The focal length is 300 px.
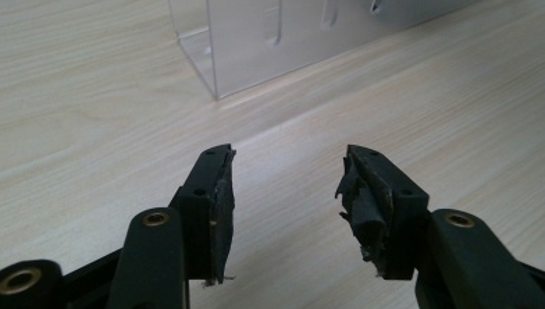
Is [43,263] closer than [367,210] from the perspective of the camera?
Yes

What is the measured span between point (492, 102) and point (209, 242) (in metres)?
0.21

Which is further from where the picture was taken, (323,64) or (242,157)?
(323,64)

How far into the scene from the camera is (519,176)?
6.79 inches

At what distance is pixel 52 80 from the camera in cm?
18.2

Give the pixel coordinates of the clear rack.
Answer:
(282, 35)

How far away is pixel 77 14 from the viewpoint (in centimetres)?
21.7

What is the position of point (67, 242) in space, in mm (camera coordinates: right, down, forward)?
(-92, 40, 132)

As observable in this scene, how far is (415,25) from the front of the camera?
0.790ft

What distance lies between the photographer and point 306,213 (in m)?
0.15

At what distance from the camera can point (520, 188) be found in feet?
0.55

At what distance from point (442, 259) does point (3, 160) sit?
0.642 feet

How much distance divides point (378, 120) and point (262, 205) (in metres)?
0.09

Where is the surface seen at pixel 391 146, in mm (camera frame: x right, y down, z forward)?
(69, -4, 176)

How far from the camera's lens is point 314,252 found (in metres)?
0.14

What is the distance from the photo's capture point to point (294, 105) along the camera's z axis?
0.19m

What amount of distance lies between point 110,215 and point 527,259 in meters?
0.20

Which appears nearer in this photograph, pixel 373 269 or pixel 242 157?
pixel 373 269
